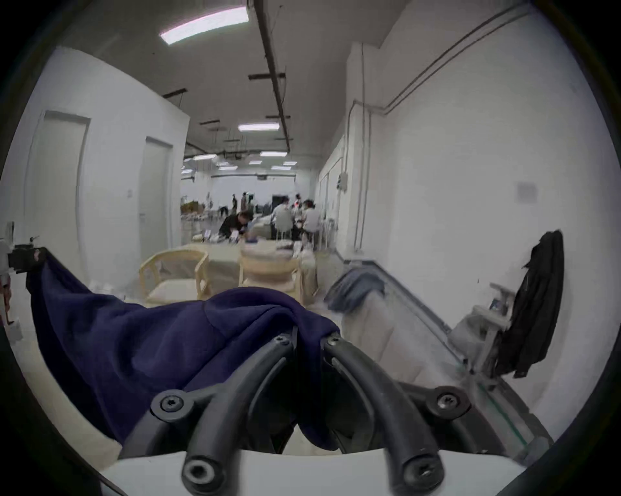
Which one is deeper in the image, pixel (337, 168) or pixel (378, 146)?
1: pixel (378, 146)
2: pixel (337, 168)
2
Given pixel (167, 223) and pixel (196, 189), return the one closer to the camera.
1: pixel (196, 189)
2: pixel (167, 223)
2
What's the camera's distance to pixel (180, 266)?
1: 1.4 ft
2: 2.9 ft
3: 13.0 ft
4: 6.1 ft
4
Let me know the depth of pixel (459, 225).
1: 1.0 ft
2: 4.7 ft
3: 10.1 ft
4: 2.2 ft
2
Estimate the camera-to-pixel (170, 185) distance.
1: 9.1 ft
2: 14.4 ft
1
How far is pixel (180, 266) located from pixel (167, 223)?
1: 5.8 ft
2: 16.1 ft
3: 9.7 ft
1
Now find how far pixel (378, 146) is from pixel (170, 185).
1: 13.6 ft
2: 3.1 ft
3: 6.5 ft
1
